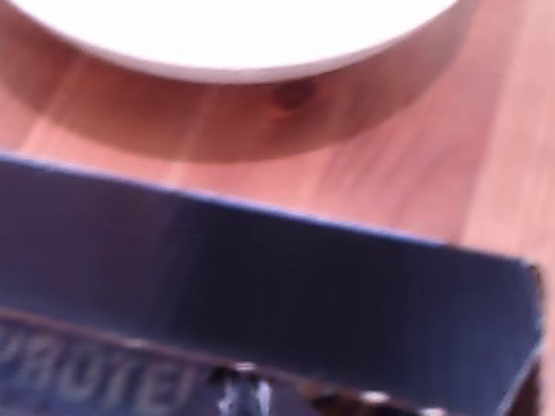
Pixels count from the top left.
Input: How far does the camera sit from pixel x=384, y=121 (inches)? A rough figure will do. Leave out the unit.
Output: 11
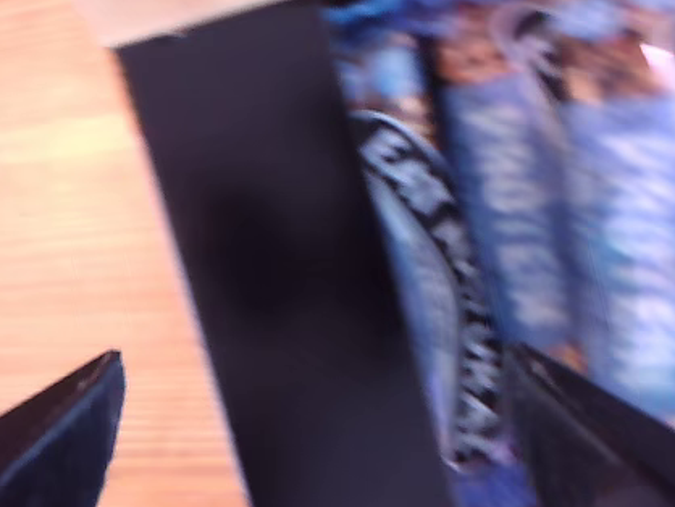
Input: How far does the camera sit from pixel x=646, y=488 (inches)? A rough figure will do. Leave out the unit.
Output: 4
